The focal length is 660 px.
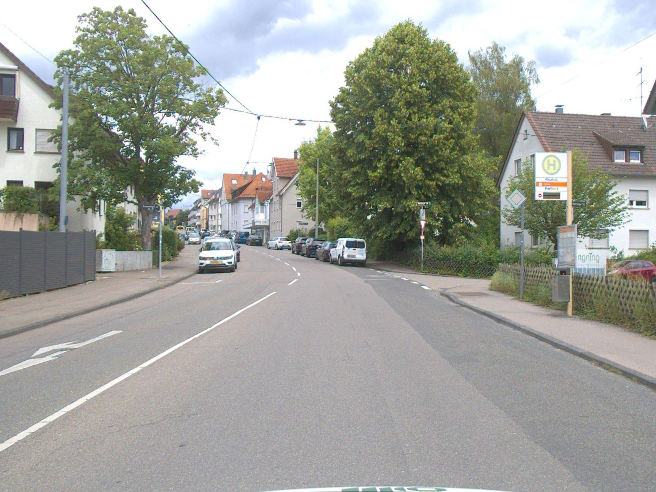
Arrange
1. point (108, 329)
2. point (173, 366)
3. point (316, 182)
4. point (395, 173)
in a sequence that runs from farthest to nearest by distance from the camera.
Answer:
point (316, 182)
point (395, 173)
point (108, 329)
point (173, 366)

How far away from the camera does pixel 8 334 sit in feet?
41.8

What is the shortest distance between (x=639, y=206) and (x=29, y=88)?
40.5 meters

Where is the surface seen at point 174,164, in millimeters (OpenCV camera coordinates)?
(-8235, -4195, 36053)

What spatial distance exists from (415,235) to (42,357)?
33.8 meters

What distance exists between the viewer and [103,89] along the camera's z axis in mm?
32569

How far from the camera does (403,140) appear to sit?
141ft

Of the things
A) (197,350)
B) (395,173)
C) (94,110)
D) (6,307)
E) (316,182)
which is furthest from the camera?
(316,182)

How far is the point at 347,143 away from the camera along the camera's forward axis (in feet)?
147

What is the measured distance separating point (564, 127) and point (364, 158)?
17514 mm

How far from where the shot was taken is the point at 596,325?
40.5 ft

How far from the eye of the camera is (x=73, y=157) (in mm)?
33392

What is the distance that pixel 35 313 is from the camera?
15707 mm

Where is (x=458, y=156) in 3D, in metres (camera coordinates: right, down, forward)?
(9.46, -6.14, 47.34)

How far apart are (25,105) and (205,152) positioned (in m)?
9.72

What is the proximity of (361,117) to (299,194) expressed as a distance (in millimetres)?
36056

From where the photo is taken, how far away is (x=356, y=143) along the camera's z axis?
43.6 m

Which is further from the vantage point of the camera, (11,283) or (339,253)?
(339,253)

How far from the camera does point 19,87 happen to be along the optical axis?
3610 cm

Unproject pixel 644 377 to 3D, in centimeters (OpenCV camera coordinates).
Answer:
(377, 149, 772)

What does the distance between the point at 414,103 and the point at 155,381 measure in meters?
38.1

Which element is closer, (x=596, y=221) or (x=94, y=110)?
(x=94, y=110)

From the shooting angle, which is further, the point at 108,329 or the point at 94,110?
the point at 94,110
